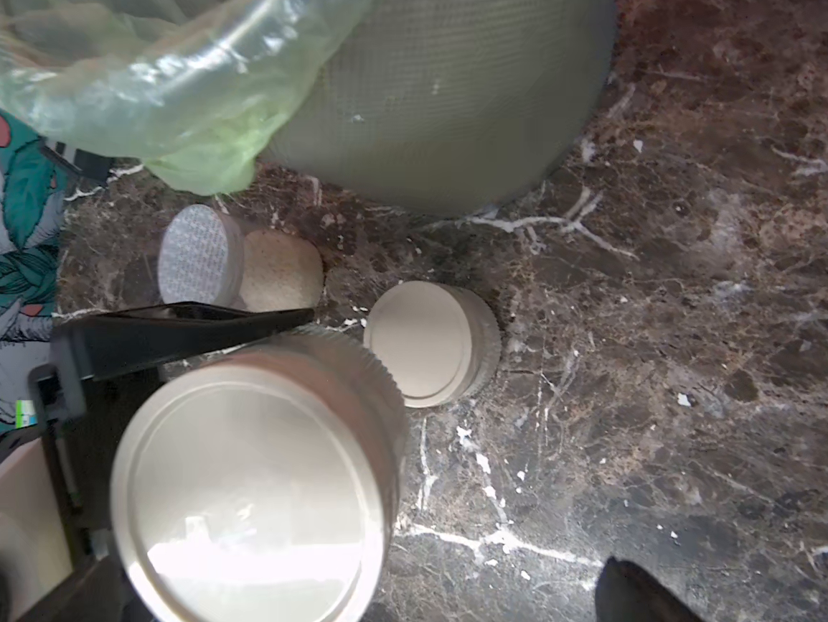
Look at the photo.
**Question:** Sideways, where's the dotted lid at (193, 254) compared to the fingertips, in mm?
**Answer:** 126mm left

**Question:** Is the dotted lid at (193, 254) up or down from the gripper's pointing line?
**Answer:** down

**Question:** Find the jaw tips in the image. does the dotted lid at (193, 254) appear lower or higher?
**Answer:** higher

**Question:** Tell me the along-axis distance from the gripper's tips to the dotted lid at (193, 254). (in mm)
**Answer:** 286mm

